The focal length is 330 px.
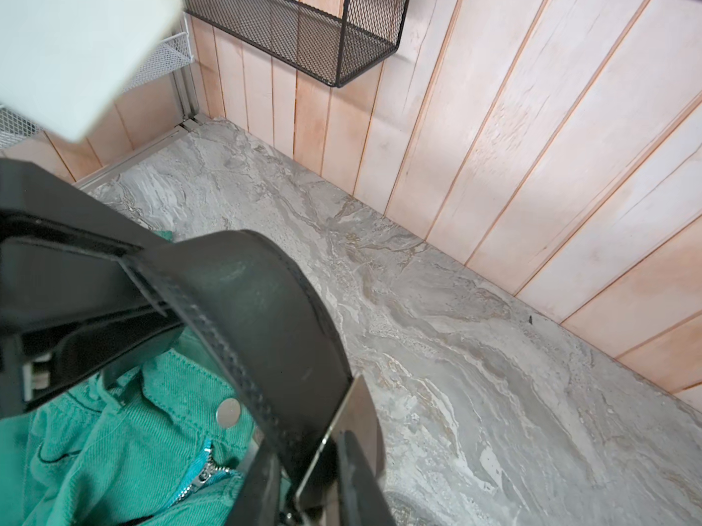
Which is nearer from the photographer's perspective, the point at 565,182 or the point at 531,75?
the point at 531,75

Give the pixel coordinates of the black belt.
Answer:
[261,305]

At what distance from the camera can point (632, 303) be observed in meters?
0.438

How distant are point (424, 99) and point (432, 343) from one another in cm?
29.3

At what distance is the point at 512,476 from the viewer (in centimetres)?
38.2

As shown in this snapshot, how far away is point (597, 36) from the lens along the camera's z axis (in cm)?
33.1

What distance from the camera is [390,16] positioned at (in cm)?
36.0

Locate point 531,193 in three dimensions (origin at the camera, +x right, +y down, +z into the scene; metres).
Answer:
(0.218, -0.080, 0.441)

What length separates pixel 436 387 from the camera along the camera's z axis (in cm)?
42.3

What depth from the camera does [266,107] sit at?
1.949ft

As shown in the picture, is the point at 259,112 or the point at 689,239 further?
the point at 259,112

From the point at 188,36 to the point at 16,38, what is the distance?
0.703 m

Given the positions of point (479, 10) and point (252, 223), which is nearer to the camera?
point (479, 10)

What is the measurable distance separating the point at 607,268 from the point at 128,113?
0.770 metres

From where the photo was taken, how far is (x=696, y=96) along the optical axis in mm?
318

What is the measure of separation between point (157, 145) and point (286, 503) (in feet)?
2.314

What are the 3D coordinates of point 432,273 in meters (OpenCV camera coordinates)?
(0.118, 0.015, 0.519)

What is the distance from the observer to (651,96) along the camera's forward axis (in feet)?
1.095

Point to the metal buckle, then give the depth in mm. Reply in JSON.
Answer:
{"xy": [349, 433], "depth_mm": 90}
